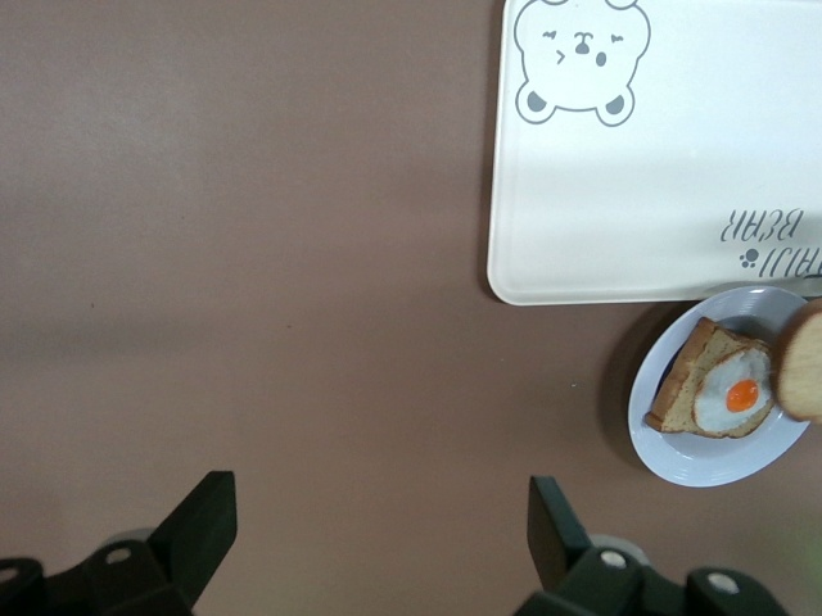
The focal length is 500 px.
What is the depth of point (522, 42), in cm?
38.8
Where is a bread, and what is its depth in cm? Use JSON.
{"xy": [798, 352], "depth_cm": 44.6}
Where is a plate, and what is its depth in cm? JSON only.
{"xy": [691, 461], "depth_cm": 51.4}
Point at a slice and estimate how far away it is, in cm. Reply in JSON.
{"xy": [735, 358], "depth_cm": 46.4}
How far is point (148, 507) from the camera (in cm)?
46.4
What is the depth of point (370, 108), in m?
0.388
